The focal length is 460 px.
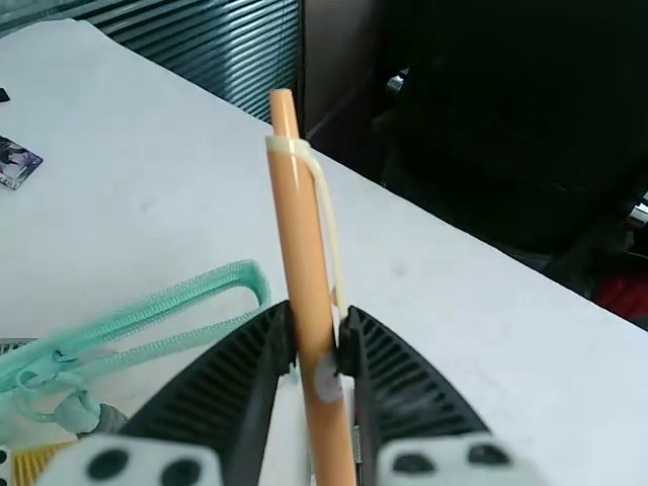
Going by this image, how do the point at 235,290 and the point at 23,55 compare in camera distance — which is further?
the point at 23,55

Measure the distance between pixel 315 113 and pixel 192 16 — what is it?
0.431m

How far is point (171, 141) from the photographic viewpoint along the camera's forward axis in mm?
545

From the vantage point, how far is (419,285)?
482mm

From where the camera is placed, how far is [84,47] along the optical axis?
617 mm

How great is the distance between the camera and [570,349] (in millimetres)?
465

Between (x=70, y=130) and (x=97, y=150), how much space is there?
46mm

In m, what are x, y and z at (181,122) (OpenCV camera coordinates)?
(-0.190, -0.150, 0.568)

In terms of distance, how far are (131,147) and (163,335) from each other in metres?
0.246

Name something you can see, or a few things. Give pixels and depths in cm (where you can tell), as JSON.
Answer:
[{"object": "pen", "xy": [309, 285], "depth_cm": 12.3}, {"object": "pouch", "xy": [133, 319]}]

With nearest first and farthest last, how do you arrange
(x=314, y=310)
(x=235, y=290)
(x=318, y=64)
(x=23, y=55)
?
1. (x=314, y=310)
2. (x=235, y=290)
3. (x=23, y=55)
4. (x=318, y=64)

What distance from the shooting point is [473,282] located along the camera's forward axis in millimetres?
495

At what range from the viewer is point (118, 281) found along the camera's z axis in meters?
0.421

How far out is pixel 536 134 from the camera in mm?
716

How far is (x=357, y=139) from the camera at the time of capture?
1.608 metres

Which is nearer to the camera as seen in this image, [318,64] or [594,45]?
[594,45]

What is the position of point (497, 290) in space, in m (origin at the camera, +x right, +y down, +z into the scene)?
(0.176, 0.051, 0.495)

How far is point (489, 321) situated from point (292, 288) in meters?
0.390
